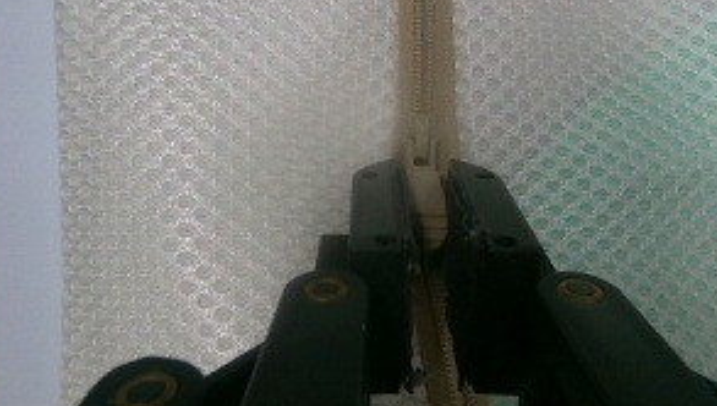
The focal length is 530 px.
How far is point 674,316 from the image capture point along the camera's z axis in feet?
0.38

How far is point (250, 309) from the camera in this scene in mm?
106

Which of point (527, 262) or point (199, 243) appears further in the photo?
point (199, 243)

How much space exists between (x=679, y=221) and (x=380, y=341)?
8.2cm

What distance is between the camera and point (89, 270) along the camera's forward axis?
4.58 inches

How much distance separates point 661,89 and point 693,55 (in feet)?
0.04

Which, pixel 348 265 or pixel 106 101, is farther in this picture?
pixel 106 101

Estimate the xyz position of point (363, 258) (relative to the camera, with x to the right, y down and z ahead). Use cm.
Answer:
(0.1, 0.7, 7.1)

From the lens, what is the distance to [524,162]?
11.7 centimetres

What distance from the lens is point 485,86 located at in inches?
4.28

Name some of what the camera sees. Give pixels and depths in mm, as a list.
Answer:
- zipper slider [424,177]: 97 mm

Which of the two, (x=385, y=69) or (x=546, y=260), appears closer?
(x=546, y=260)

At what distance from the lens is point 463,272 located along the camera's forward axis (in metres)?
0.08

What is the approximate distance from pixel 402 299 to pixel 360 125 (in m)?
0.05

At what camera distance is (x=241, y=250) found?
11.5 cm

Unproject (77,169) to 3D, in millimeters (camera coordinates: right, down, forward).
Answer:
(-61, -7, 116)

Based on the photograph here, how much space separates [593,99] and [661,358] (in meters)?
0.08

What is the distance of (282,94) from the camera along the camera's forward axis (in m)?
0.12
